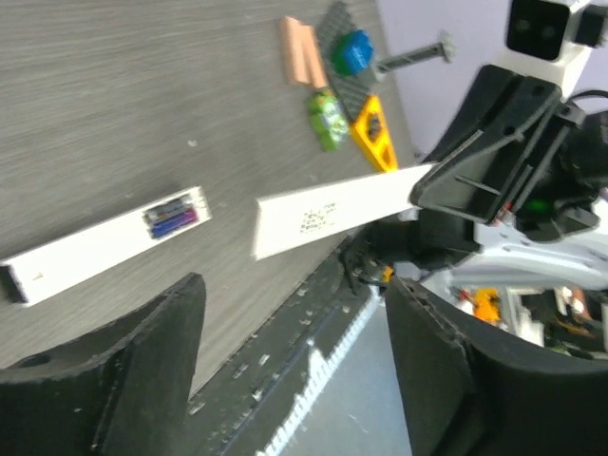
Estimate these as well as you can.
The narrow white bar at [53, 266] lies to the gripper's left.
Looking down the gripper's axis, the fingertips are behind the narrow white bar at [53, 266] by 59 mm.
